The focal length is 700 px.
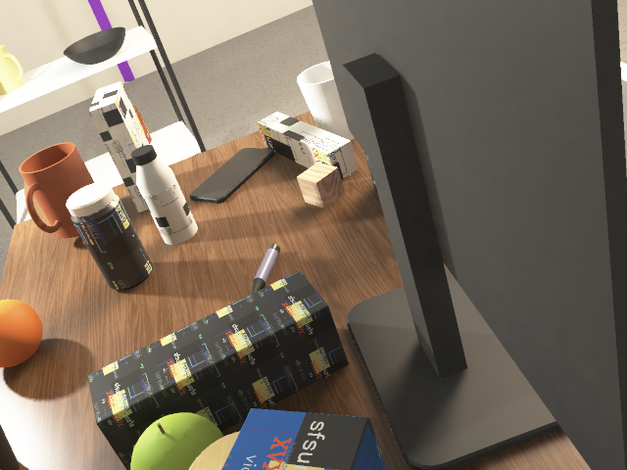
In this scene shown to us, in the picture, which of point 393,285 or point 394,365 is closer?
point 394,365

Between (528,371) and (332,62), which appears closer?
(528,371)

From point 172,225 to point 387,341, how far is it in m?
0.383

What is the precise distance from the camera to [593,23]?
0.686 ft

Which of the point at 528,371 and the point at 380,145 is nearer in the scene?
the point at 528,371

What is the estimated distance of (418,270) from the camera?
538 millimetres

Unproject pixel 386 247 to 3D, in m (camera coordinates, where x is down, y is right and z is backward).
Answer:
(0.014, 0.082, -0.795)

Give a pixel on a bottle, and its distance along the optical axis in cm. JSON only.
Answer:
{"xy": [163, 197], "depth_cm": 89.8}

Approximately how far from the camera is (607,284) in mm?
266

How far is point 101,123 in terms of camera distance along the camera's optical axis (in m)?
0.967

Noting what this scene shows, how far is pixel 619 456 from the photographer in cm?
32.1

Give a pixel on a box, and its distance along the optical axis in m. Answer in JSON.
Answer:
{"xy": [120, 134], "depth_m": 0.979}

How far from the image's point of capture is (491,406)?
0.560 m

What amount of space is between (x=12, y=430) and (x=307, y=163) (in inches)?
20.16

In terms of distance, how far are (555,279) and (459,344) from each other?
27.6 centimetres

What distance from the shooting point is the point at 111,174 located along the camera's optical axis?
2.005 m

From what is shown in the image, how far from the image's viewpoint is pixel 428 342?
23.11 inches

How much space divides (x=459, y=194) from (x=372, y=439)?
6.13 inches

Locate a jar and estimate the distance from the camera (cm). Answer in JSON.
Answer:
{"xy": [110, 236], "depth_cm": 83.0}

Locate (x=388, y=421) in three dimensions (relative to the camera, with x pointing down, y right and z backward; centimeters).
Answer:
(15.3, 6.1, -57.9)
